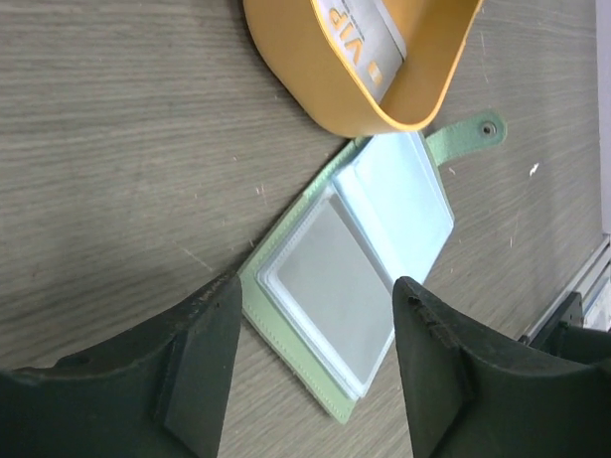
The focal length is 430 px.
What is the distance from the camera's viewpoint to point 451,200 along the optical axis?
0.298m

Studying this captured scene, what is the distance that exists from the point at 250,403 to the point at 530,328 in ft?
1.131

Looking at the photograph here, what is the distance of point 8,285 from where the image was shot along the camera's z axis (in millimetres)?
124

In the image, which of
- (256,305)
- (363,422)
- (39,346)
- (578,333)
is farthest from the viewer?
(578,333)

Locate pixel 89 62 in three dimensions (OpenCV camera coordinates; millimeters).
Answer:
(-67, -52, 137)

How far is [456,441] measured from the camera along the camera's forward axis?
7.8 cm

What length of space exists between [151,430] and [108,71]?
0.378 ft

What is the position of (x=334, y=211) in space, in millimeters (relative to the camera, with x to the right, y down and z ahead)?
(14, -8, 201)

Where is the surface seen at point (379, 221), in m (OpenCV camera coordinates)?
(0.039, -0.004, 0.225)

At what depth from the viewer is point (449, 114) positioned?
11.58 inches

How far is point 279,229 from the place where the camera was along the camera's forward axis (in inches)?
7.27

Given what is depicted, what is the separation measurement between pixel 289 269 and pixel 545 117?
381mm

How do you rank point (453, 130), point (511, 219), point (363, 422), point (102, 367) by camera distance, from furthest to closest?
point (511, 219) → point (453, 130) → point (363, 422) → point (102, 367)

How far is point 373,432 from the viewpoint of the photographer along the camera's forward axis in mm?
242

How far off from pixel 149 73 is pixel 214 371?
10.3 centimetres

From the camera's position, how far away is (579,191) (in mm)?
532

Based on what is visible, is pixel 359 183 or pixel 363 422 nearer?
pixel 359 183

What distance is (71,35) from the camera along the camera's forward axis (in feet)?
0.436

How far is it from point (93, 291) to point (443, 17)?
0.222 metres

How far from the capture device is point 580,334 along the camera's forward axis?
43.1 cm

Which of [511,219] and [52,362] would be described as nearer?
[52,362]

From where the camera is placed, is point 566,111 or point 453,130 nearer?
point 453,130

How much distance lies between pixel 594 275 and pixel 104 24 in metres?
0.670
